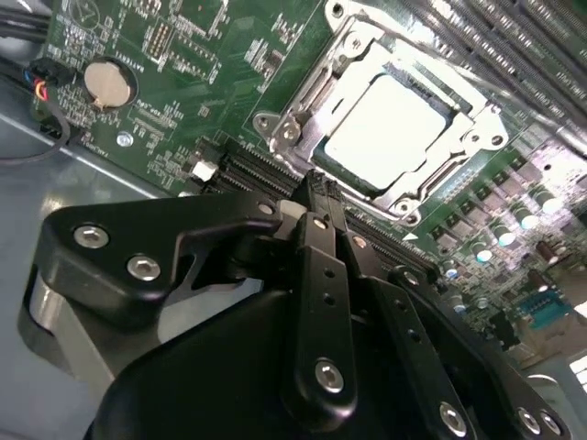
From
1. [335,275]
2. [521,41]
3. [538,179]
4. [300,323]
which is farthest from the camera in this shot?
[538,179]

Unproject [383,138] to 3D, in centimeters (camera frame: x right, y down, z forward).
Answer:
(4.1, -3.6, 16.3)

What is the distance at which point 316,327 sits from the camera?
0.237ft

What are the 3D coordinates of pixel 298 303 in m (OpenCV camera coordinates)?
(0.001, 0.018, 0.078)

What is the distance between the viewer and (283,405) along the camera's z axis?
6.1 cm

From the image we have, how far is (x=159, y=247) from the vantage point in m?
0.077

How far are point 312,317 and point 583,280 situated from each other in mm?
193

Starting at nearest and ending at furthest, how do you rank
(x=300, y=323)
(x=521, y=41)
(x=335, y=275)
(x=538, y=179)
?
(x=300, y=323) → (x=335, y=275) → (x=521, y=41) → (x=538, y=179)

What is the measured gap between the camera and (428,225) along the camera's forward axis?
0.199 metres

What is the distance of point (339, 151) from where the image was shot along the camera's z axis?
0.168m

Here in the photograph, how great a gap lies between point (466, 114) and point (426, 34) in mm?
39

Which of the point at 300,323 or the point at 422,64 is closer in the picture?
the point at 300,323

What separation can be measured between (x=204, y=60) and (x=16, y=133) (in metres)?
0.094

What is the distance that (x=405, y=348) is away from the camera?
0.077m

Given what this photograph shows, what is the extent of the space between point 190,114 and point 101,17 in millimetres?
51

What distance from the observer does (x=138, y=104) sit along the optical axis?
168 millimetres

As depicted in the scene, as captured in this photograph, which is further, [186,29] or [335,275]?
[186,29]

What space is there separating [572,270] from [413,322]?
6.70 inches

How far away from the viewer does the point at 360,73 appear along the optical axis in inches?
5.85

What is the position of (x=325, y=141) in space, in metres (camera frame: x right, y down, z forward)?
(0.015, -0.035, 0.168)

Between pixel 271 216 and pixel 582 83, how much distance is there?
146 mm

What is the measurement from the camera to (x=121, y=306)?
66mm

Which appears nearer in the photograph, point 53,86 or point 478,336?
point 478,336
